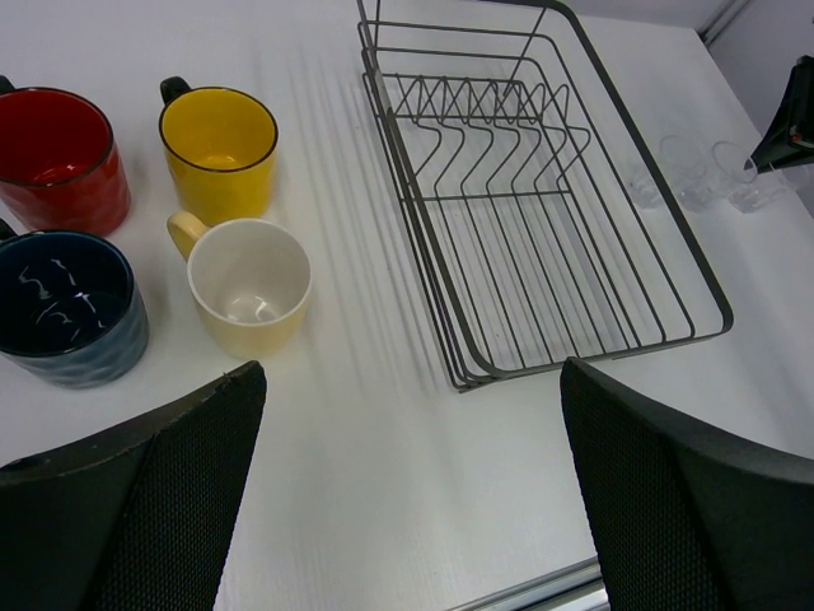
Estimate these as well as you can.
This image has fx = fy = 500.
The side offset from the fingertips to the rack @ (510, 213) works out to 4.2 inches right.
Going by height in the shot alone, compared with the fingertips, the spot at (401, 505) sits lower.
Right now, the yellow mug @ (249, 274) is 11.2 inches from the gripper tips.
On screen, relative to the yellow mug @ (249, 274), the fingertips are lower.
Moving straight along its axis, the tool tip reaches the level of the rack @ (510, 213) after 13.5 inches.
